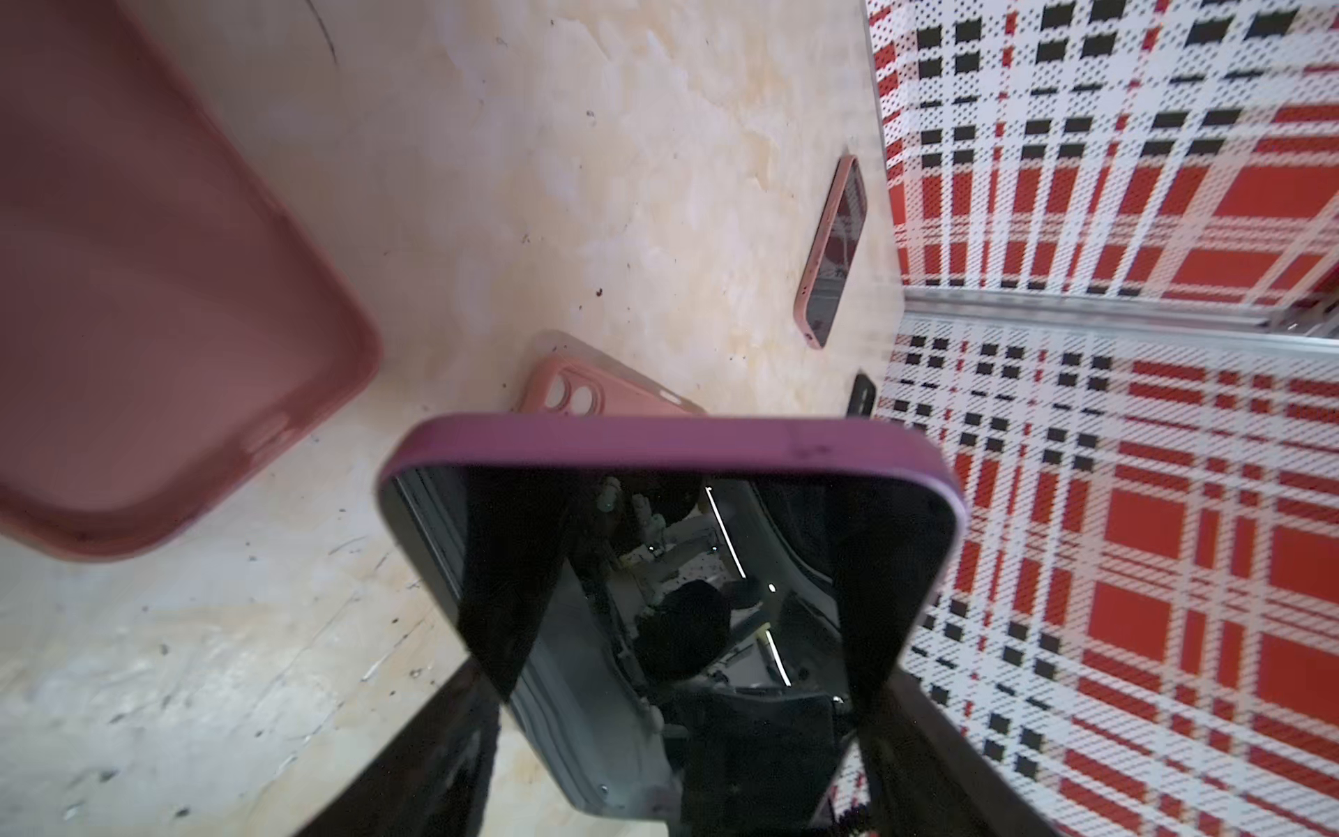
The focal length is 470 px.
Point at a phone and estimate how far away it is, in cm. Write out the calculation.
Position in the image: (844, 210)
Endpoints: (805, 338), (859, 168)
Span in pixels = √((859 - 805)² + (338 - 168)²) = 178 px
Real span ≈ 15.4 cm
Distance from the camera = focal length × real span / span in pixels = 470 × 15.4 / 178 = 40.7 cm
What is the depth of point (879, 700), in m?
0.082
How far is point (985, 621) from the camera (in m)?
0.630
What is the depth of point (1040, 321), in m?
0.707
